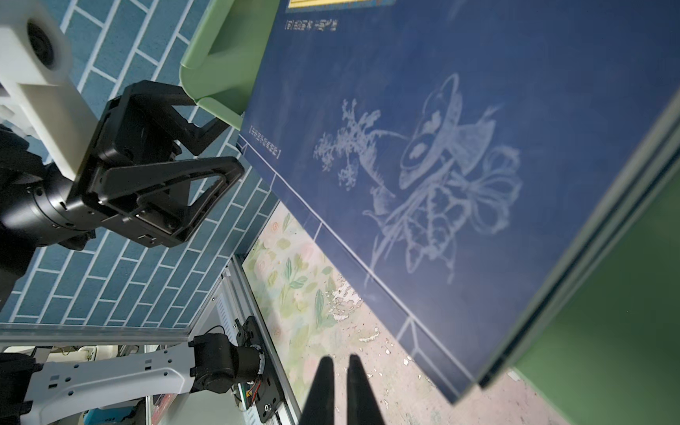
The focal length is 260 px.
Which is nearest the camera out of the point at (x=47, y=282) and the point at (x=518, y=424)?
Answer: point at (x=518, y=424)
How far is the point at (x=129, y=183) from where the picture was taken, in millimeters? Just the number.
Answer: 144
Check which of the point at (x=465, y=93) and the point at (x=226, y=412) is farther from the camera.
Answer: point at (x=226, y=412)
